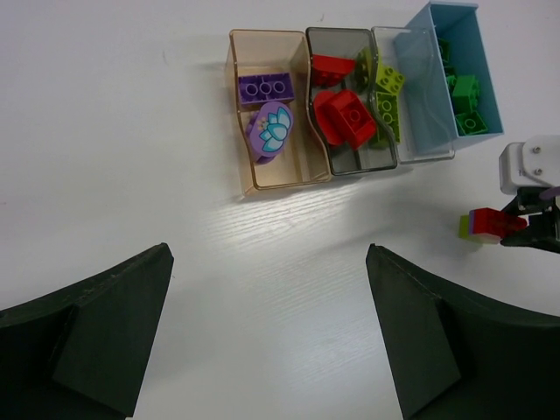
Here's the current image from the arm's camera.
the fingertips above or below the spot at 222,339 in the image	above
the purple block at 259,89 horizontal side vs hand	left
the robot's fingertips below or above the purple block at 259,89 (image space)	below
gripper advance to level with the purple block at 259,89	26.2 cm
